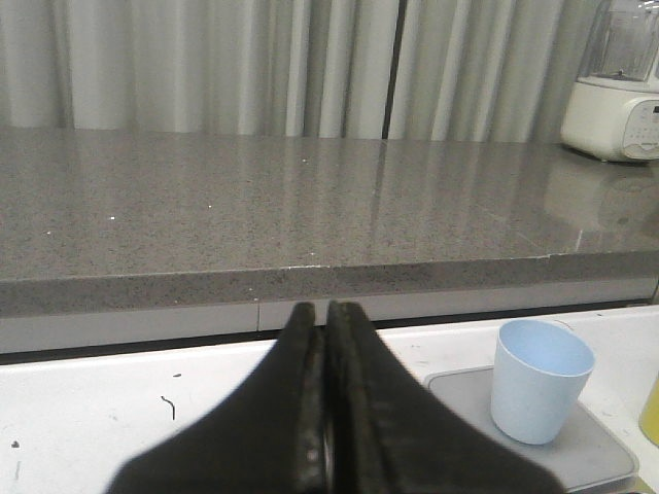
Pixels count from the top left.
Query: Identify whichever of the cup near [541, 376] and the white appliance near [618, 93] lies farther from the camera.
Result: the white appliance
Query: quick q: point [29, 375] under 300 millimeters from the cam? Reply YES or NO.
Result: NO
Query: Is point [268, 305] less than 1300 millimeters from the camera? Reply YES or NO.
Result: YES
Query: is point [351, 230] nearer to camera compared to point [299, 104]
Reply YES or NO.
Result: YES
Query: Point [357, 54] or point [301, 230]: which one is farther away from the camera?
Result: point [357, 54]
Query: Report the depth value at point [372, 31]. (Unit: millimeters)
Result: 1113 millimeters
